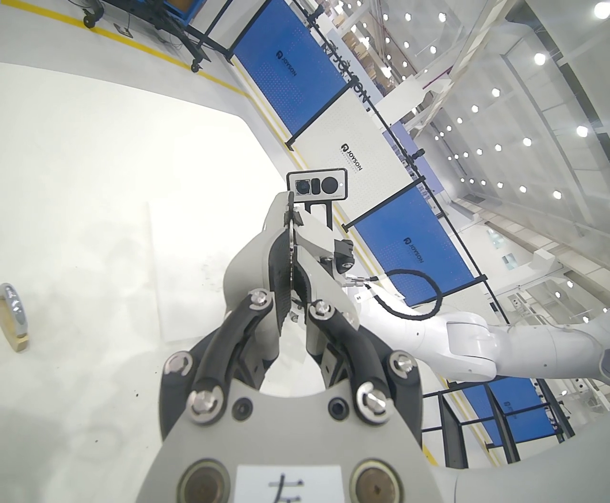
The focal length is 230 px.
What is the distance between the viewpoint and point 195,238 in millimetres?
350

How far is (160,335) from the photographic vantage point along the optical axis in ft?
0.831

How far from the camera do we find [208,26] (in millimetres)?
2524

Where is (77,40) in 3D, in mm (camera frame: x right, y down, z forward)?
(-1331, -1286, 1194)

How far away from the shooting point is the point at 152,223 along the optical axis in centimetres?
30.5

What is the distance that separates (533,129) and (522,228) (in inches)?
86.92

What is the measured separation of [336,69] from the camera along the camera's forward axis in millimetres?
2738

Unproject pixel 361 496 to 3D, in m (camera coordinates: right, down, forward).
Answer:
(0.014, 0.054, 0.046)

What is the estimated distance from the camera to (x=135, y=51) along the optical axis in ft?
5.176

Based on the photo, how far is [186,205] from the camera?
1.207 ft

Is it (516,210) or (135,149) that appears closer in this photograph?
(135,149)

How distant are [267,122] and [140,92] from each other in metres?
3.083

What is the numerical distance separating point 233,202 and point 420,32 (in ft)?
23.133

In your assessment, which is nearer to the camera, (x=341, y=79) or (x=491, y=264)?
(x=341, y=79)

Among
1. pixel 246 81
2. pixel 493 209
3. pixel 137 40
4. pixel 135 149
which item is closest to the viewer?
pixel 135 149

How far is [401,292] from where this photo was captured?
136.28 inches

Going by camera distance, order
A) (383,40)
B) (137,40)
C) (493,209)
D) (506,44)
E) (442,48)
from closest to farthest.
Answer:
(137,40) < (506,44) < (442,48) < (383,40) < (493,209)

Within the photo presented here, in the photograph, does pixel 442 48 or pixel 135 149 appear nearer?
pixel 135 149

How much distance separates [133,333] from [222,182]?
13.01 inches

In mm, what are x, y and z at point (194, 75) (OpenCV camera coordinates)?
(-977, -1697, 2104)

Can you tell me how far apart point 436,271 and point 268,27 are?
396.2 cm

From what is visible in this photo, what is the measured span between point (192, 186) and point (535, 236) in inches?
275.58

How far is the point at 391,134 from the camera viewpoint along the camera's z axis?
2764 millimetres
